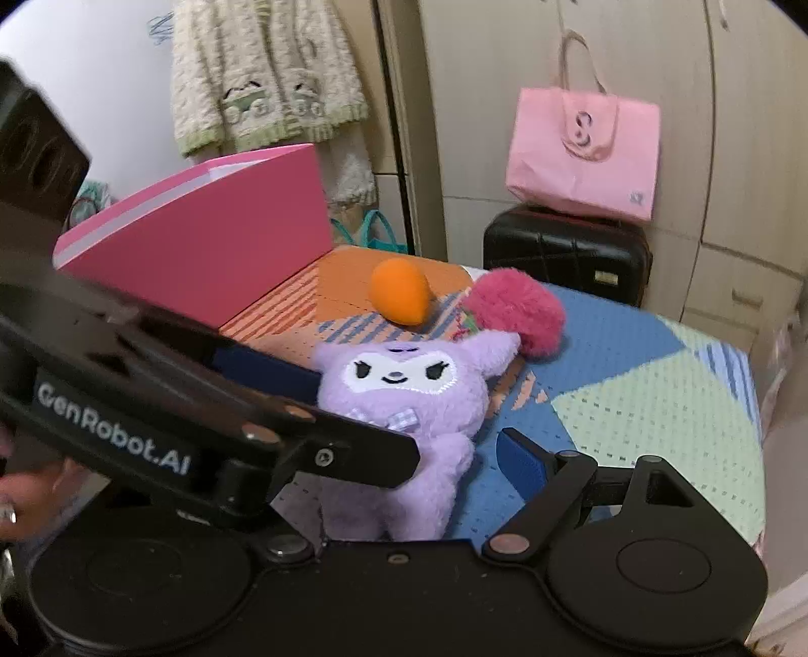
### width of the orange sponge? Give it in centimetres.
Somewhere near 4.2 cm.

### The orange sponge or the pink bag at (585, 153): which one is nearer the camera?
The closer one is the orange sponge.

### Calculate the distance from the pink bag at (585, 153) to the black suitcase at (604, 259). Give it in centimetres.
I get 22.2 cm.

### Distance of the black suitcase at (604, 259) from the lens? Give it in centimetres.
That's 62.9 cm.

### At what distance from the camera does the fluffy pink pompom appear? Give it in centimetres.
Roughly 18.3 cm.

